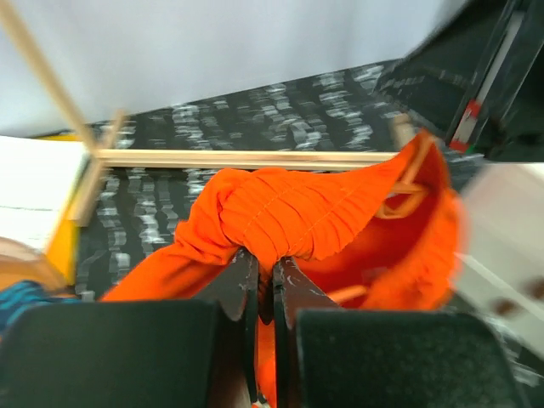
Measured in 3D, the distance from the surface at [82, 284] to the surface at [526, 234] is 23.7 inches.
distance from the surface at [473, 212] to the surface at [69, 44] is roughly 26.7 inches
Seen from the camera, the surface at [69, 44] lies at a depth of 22.0 inches.
